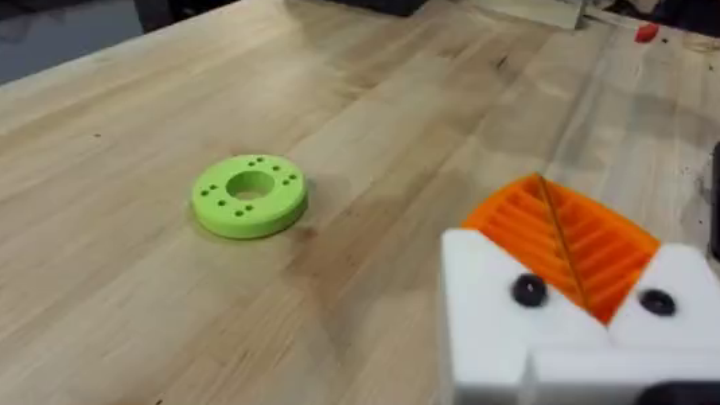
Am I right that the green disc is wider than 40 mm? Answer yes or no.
yes
